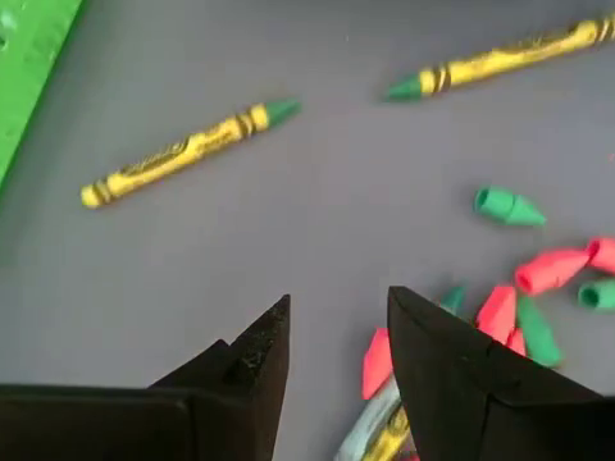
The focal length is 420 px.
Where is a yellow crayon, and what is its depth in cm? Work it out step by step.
Location: (270, 113)
Endpoints: (82, 200), (296, 100)
Size in pixels = √((296 − 82)² + (200 − 100)²) = 236 px
True size ≈ 9.2 cm
Distance = focal length × true size / size in pixels = 420 × 9.2 / 236 = 16.4 cm
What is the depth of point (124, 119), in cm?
16.7
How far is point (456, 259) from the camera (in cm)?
16.0
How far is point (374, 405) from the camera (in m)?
0.16
